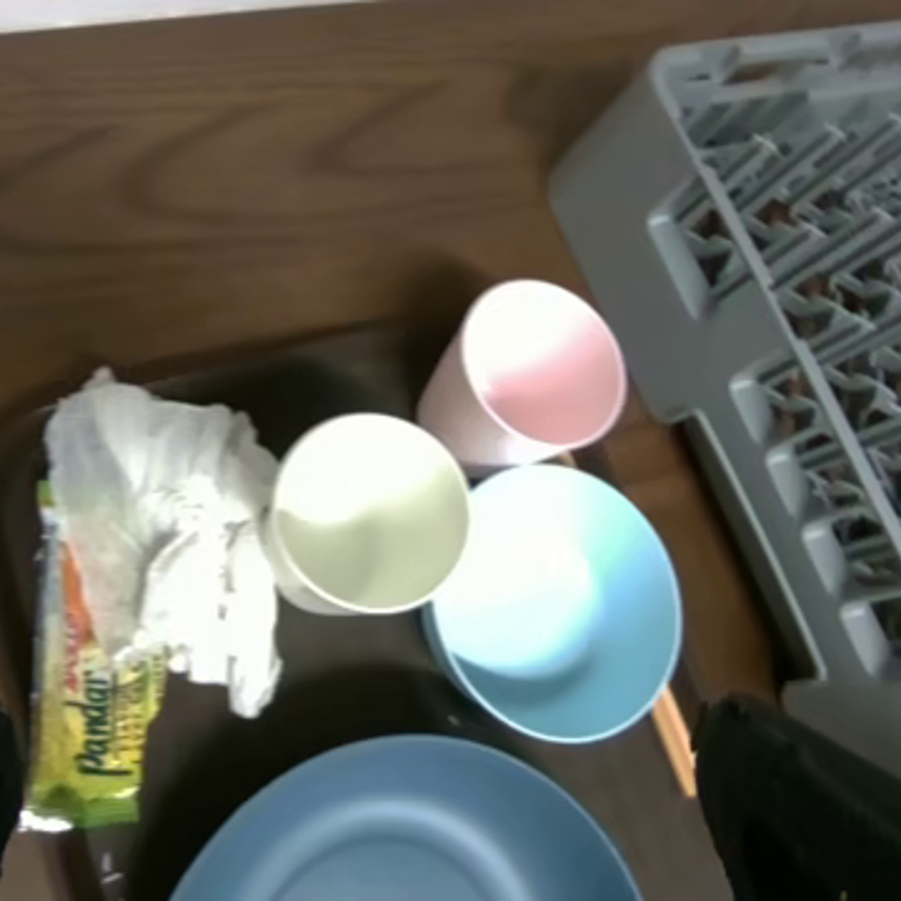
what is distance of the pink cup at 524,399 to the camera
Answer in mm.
Around 386 millimetres.

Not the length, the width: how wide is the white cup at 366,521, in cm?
About 7.6 centimetres, judging by the image.

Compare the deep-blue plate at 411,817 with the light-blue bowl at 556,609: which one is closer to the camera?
The deep-blue plate, I think.

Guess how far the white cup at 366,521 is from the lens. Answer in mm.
315 millimetres, roughly.

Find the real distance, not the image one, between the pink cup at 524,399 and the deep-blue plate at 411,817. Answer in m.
They're about 0.193 metres apart.

